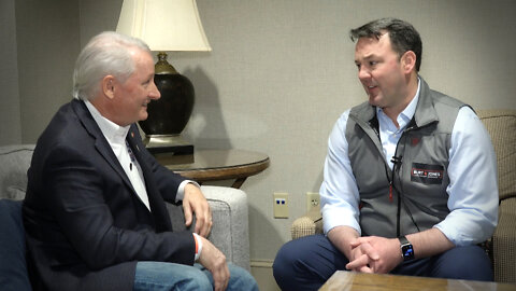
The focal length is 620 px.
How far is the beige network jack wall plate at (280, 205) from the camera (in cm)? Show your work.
Opposite edges: (280, 192), (281, 218)
Actual span ≈ 12.1 cm
Apparent span = √((281 − 280)² + (218 − 192)²) = 26 px
Depth = focal length × actual span / apparent span = 620 × 12.1 / 26 = 288.5 cm
